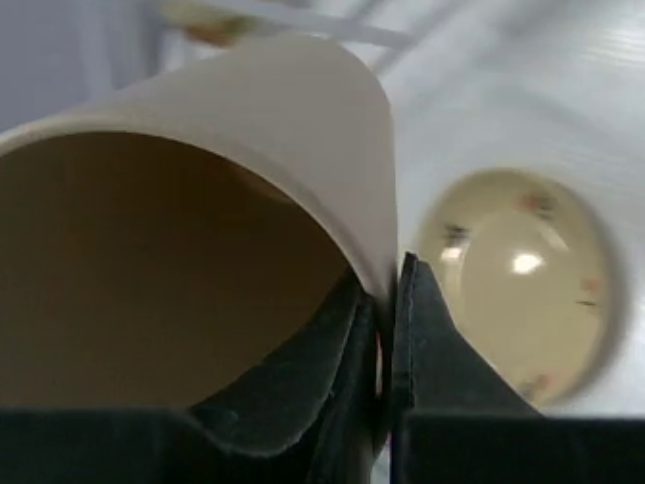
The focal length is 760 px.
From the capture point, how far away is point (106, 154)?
0.564 ft

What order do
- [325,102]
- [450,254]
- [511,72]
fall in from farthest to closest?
[450,254], [511,72], [325,102]

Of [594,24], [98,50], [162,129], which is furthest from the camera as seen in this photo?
[98,50]

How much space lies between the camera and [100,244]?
0.177 meters

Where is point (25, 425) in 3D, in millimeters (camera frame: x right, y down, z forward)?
(-13, 8, 36)

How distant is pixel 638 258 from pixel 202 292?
0.298 m

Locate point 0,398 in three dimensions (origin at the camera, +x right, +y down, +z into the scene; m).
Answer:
(-0.061, 0.029, 0.155)

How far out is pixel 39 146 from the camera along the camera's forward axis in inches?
5.73

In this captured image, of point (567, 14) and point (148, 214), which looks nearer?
point (148, 214)

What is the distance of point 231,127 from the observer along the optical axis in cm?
12.0

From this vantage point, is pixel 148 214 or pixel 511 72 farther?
pixel 511 72

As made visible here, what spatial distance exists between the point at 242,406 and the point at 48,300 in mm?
97

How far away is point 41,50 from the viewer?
31.39 inches

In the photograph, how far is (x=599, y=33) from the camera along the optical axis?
420 millimetres

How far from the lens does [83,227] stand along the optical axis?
0.561 feet

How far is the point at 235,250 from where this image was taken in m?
0.206

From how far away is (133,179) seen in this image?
18.4 centimetres

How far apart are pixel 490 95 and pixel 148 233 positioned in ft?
1.126

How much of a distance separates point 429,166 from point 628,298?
0.564 feet

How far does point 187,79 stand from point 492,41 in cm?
37.1

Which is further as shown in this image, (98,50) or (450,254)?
(98,50)

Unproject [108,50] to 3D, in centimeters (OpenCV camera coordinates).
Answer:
(-23.1, -20.9, 84.0)

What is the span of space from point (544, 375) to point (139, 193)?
0.328 meters
